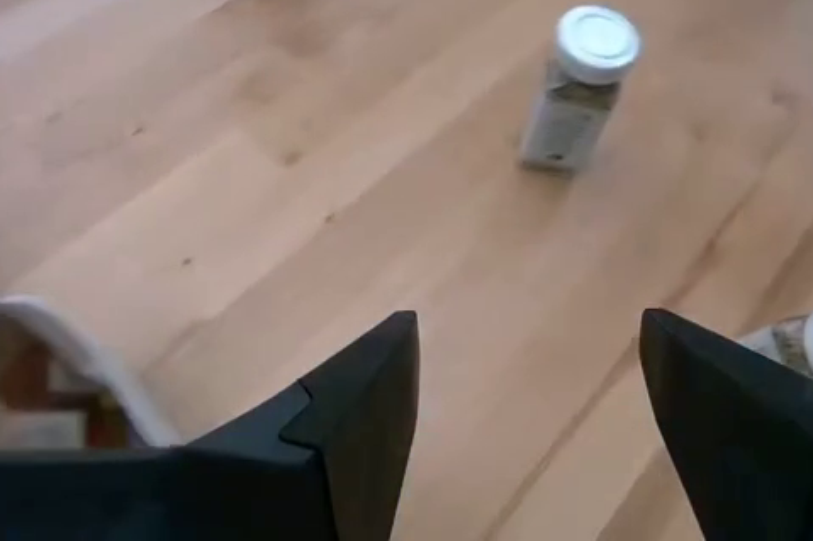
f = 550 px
The vertical direction in the image that takes the gripper away from the white-lidded spice jar located at (x=598, y=43) is down.
from the camera's view, the small brown crinkled packet located at (x=29, y=389) is, relative to the white-lidded spice jar located at (x=598, y=43), on the left.
In this shot, the vertical image direction of the white-lidded spice jar located at (x=598, y=43) with respect to the small brown crinkled packet located at (x=29, y=389) is up.
